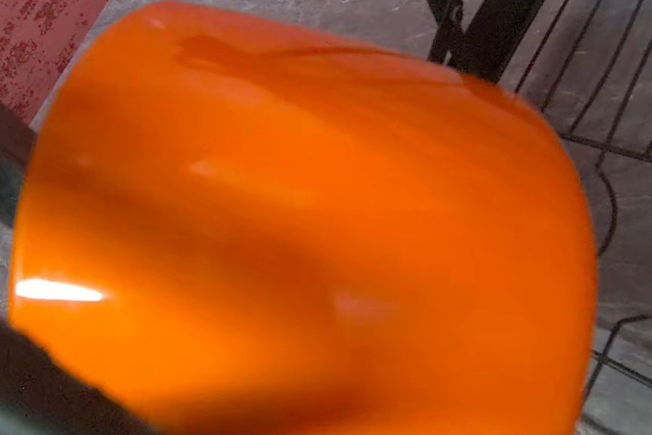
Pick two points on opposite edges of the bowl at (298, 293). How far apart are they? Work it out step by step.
Actual size ≈ 7.7 cm
Opposite edges: (12, 264), (583, 397)
Size in pixels = √((583 − 12)² + (397 − 264)²) = 586 px
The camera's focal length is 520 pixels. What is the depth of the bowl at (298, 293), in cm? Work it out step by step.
Depth = focal length × actual size ÷ size in pixels = 520 × 7.7 ÷ 586 = 6.8 cm
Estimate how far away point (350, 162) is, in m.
0.07
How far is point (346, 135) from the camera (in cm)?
7.2
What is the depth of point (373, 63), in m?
0.09
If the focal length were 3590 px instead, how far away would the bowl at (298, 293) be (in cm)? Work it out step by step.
Depth = focal length × actual size ÷ size in pixels = 3590 × 7.7 ÷ 586 = 47.2 cm
